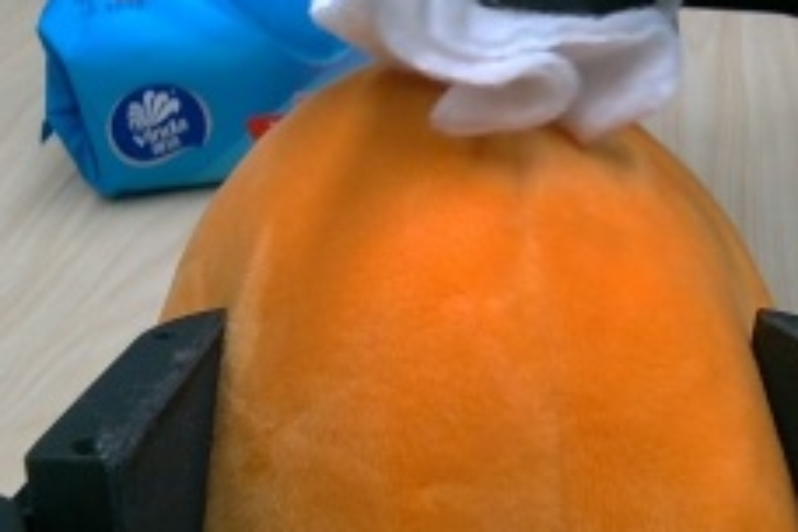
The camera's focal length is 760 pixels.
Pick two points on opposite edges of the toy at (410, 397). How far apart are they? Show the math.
Physical size: about 5.7 cm
Opposite edges: (218, 397), (761, 397)
Size in the image = 761 - 218 = 543 px
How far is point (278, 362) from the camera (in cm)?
7.6
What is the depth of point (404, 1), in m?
0.083
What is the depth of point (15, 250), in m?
0.275
